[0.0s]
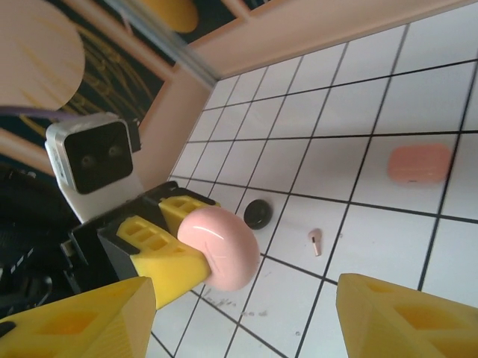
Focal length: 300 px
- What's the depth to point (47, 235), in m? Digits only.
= 0.233
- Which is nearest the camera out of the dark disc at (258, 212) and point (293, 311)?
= point (293, 311)
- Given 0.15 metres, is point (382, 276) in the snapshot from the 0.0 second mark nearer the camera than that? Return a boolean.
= False
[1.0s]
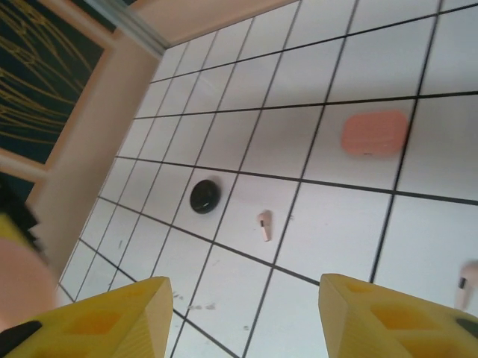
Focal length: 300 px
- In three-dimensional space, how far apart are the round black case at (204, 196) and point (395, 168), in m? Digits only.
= 0.236
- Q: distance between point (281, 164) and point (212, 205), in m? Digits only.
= 0.111
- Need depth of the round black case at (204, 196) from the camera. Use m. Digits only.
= 0.406
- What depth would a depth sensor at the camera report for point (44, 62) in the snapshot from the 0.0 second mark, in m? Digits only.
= 0.634
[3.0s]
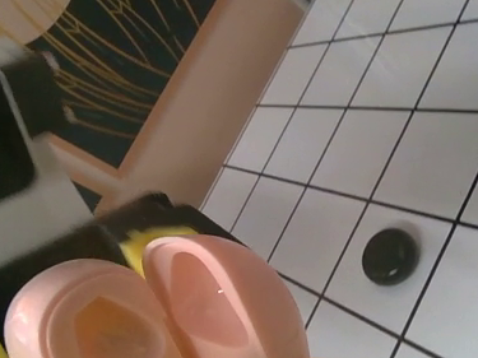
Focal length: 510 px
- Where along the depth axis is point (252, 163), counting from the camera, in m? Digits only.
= 0.670
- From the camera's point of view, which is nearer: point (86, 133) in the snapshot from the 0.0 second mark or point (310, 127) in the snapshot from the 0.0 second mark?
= point (86, 133) in the snapshot from the 0.0 second mark
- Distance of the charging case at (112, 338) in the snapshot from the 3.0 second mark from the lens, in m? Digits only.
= 0.095
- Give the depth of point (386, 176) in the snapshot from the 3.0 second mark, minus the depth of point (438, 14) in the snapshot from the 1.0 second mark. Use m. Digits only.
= 0.159
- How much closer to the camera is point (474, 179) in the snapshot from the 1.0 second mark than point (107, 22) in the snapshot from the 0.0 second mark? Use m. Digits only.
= 0.470
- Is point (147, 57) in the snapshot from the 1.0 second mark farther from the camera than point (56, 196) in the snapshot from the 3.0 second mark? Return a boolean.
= True
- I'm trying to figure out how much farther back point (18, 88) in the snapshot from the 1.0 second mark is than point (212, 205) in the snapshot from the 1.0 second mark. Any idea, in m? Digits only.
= 0.199
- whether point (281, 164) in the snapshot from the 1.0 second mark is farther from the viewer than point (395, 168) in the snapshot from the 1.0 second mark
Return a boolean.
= True
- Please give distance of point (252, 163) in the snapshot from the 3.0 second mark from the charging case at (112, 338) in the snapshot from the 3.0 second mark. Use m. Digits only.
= 0.579
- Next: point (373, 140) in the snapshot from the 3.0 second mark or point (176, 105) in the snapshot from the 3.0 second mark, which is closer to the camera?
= point (373, 140) in the snapshot from the 3.0 second mark
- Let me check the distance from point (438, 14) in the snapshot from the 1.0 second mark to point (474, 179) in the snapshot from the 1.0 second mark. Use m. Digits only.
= 0.190
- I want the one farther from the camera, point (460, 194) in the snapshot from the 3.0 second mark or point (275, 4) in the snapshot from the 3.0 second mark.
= point (275, 4) in the snapshot from the 3.0 second mark
